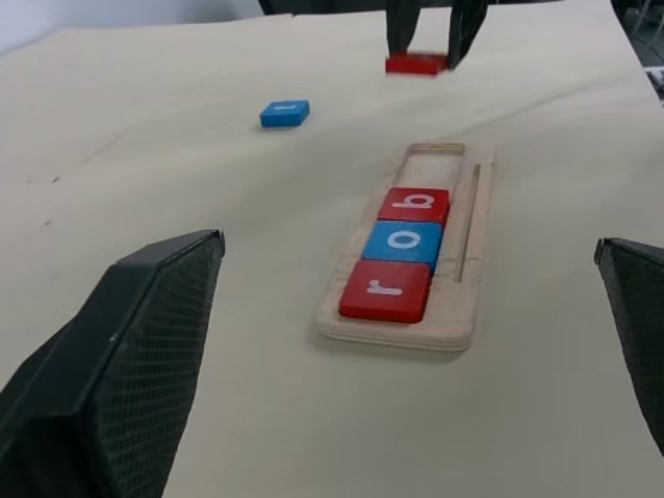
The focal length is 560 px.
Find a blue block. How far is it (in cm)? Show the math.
Position in the image: (394, 242)
Edges: (370, 236), (437, 247)
Span in the image = √((437 - 370)² + (247 - 236)²) = 68 px
Physical span ≈ 3.3 cm
Depth = focal length × physical span / span in the image = 560 × 3.3 / 68 = 27.2 cm
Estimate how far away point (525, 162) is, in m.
0.338
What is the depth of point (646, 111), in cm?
38.6
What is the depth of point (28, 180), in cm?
40.4
